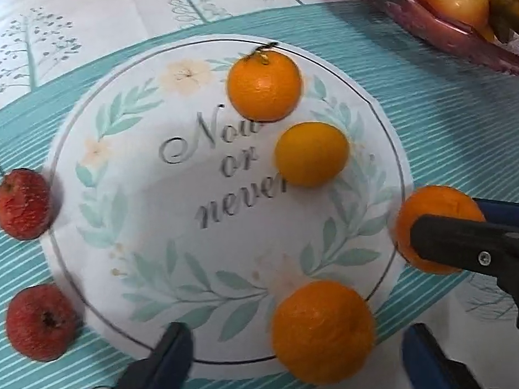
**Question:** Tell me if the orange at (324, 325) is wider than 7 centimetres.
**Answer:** no

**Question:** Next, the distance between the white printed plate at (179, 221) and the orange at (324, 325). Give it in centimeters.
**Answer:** 8.2 centimetres

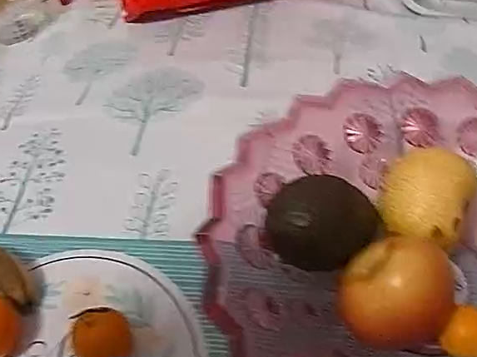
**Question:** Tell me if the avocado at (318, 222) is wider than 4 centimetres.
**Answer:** yes

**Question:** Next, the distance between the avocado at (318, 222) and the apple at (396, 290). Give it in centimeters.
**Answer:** 5.8 centimetres

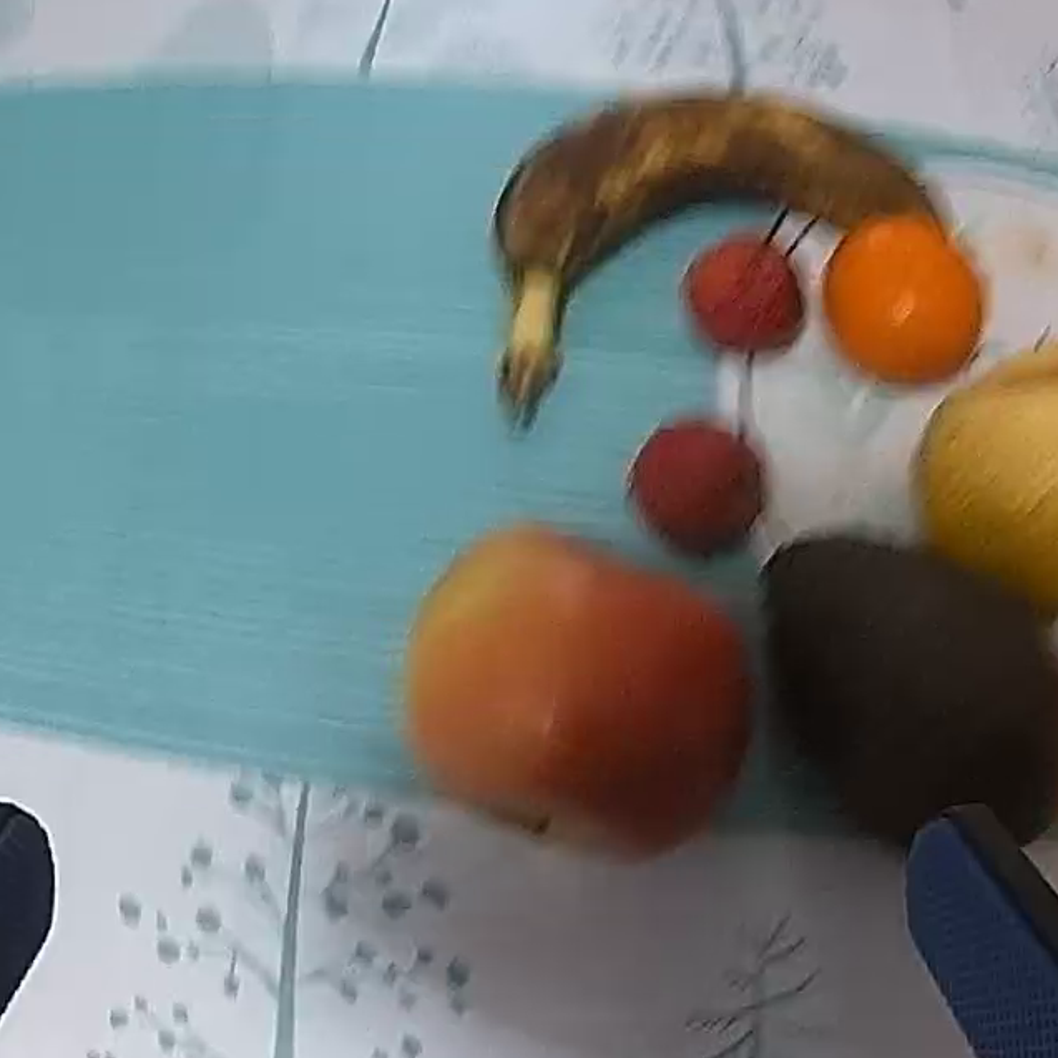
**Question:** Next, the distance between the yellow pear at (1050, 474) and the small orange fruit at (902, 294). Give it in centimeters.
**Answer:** 7.2 centimetres

